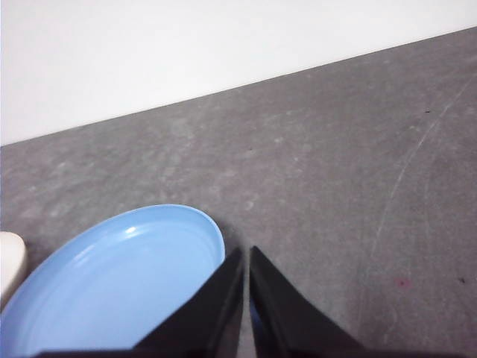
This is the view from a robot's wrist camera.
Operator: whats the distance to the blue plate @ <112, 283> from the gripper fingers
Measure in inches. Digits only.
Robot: 9
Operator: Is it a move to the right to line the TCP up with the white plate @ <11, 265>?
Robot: No
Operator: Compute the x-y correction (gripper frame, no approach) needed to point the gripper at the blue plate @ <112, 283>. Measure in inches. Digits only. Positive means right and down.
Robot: [-5, 5]
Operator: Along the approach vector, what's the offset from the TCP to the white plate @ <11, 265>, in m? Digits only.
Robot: 0.21
